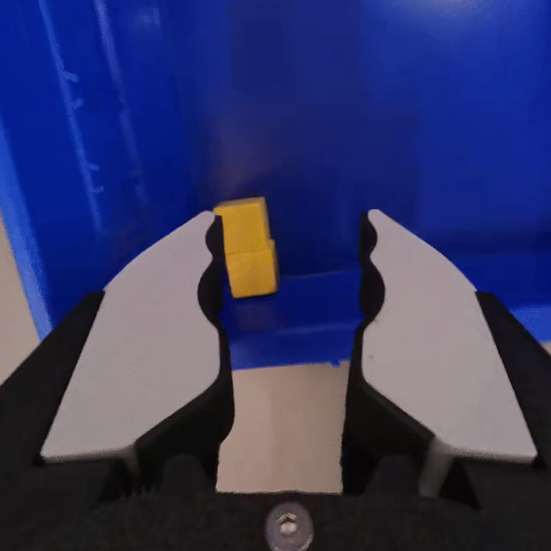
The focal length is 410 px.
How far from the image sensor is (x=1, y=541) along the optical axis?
5.6 cm

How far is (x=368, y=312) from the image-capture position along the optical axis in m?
0.103

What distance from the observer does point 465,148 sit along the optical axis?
173 mm

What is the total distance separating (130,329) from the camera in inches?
3.33

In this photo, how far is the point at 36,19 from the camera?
9.9 cm

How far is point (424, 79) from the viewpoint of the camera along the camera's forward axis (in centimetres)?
16.5

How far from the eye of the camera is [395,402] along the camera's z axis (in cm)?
6.9

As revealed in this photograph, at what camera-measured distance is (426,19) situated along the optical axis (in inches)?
6.20

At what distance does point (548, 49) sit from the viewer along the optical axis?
0.516 ft

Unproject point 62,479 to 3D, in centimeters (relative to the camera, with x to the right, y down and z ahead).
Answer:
(-3.0, 2.8, 6.2)

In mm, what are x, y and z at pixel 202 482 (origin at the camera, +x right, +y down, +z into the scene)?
(-10, 28, 60)
